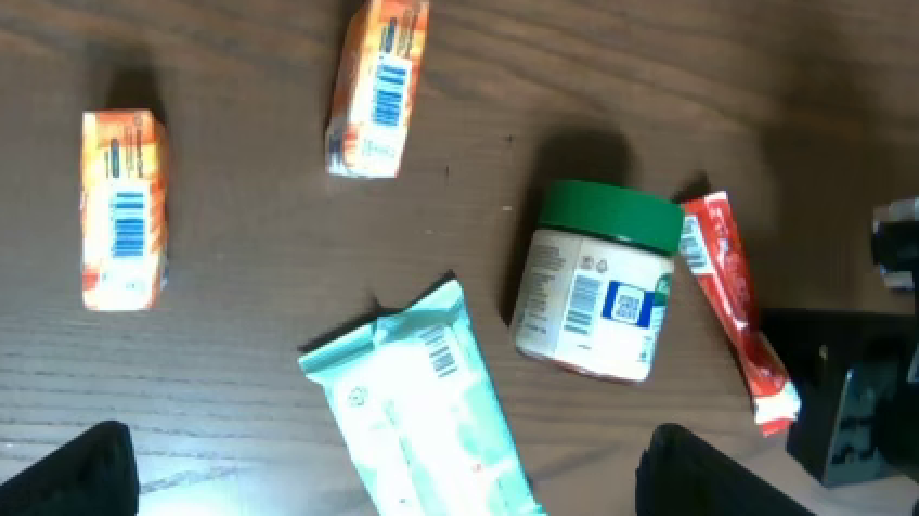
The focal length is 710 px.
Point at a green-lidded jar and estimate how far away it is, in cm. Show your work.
Pixel: (599, 276)
Edge pixels: (578, 370), (617, 188)
Span in pixels = sqrt((617 - 578)^2 + (370 - 188)^2) = 186 px
Real span ≈ 8.2 cm
Depth = focal length * real span / span in pixels = 710 * 8.2 / 186 = 31.3 cm
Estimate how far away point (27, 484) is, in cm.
7.3
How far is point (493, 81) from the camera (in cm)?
35.8
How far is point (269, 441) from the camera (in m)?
0.332
